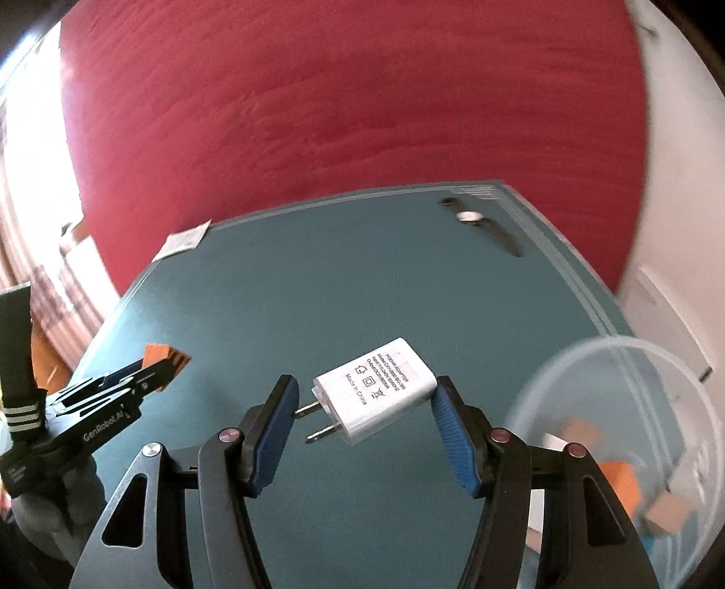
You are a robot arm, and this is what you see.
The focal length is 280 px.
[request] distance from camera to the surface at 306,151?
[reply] 19.0 inches
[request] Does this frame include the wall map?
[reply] no
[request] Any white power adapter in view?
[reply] yes
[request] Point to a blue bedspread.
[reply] I don't see the blue bedspread anywhere in the frame.
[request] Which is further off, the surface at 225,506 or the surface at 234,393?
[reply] the surface at 234,393
